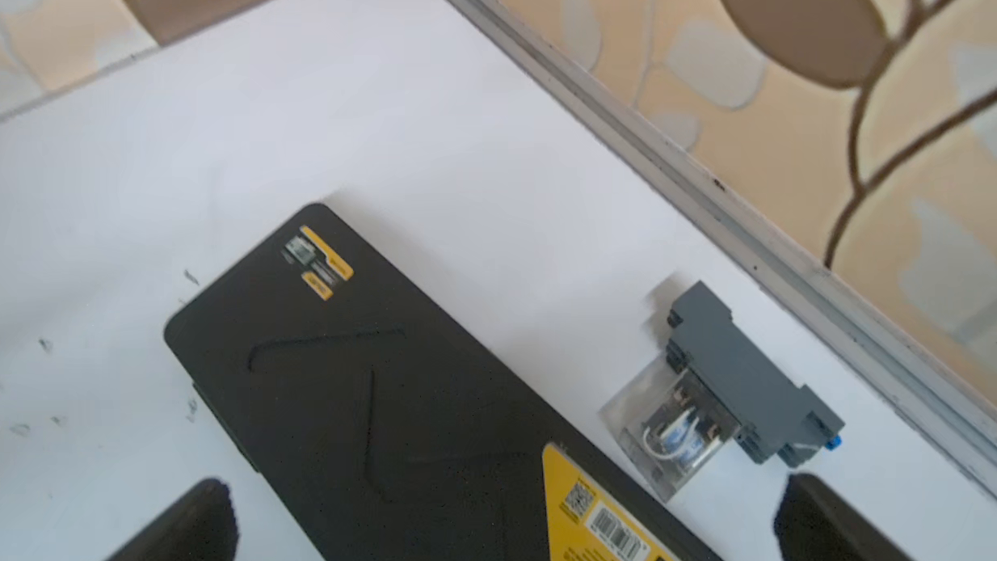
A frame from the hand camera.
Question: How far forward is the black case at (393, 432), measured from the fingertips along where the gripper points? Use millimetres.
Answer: ~95 mm

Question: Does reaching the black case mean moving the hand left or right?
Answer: left

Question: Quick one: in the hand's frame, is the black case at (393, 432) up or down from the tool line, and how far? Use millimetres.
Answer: 87 mm down

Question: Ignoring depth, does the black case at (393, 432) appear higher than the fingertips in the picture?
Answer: yes

